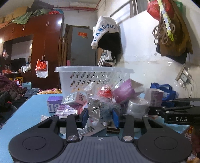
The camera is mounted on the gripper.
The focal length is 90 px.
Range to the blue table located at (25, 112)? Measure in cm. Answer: I'd estimate 22 centimetres.
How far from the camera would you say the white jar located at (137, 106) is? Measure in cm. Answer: That's 17 centimetres.
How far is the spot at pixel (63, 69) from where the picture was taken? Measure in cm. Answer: The spot at pixel (63, 69) sits about 25 centimetres away.
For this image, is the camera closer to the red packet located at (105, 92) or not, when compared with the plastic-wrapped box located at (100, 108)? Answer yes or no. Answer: No
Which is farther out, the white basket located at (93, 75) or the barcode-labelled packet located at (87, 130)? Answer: The white basket.
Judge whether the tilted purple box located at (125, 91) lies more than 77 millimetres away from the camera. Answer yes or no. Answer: Yes
